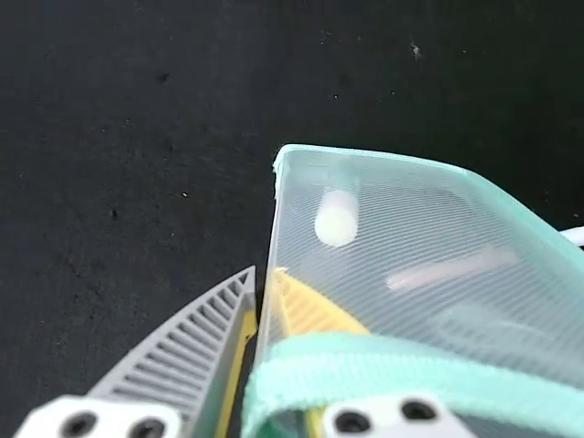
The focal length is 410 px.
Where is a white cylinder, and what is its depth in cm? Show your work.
Position in the image: (335, 219)
Endpoints: (315, 218), (358, 218)
Apparent size = 358 - 315 = 43 px
Real size ≈ 2.2 cm
Depth = focal length × real size / apparent size = 410 × 2.2 / 43 = 21.0 cm
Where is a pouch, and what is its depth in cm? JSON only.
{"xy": [411, 245], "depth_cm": 20.1}
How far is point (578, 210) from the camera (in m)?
0.254
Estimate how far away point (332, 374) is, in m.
0.084
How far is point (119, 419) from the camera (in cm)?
7.1
